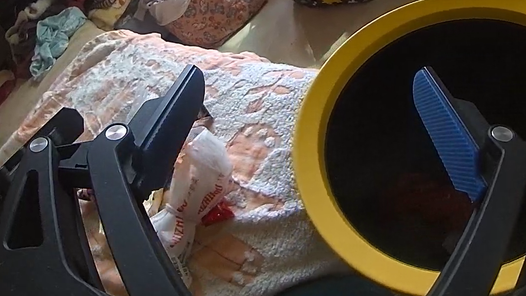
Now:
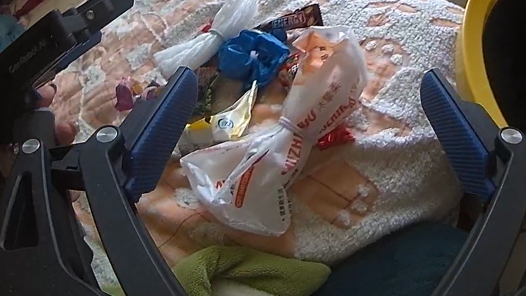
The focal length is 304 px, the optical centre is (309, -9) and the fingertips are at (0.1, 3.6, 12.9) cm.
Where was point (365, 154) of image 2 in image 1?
[244, 227]
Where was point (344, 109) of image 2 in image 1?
[215, 194]
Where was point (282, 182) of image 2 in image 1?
[176, 252]
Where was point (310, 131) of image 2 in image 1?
[188, 214]
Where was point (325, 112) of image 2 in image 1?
[194, 199]
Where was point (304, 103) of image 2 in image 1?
[177, 192]
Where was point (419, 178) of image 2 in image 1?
[301, 243]
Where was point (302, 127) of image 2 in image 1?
[180, 211]
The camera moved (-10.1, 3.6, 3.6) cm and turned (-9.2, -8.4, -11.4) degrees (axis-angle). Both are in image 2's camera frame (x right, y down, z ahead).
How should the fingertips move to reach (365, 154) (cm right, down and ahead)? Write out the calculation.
Match in image 1: (244, 227)
Lens distortion: too large to triangulate
Estimated depth ≈ 19.9 cm
Right of the camera ≈ 4.1 cm
Down from the camera ≈ 12.1 cm
From the fingertips = (right, down, depth) - fingertips = (4.1, 12.1, 19.9) - (0.1, 3.6, 12.9) = (4.0, 8.5, 7.0) cm
Is that point where the fingertips would close? no
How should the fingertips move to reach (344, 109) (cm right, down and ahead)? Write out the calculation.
Match in image 1: (215, 194)
Lens distortion: too large to triangulate
Estimated depth ≈ 19.8 cm
Right of the camera ≈ 2.4 cm
Down from the camera ≈ 8.2 cm
From the fingertips = (right, down, depth) - fingertips = (2.4, 8.2, 19.8) - (0.1, 3.6, 12.9) = (2.3, 4.6, 6.9) cm
Is that point where the fingertips would close? no
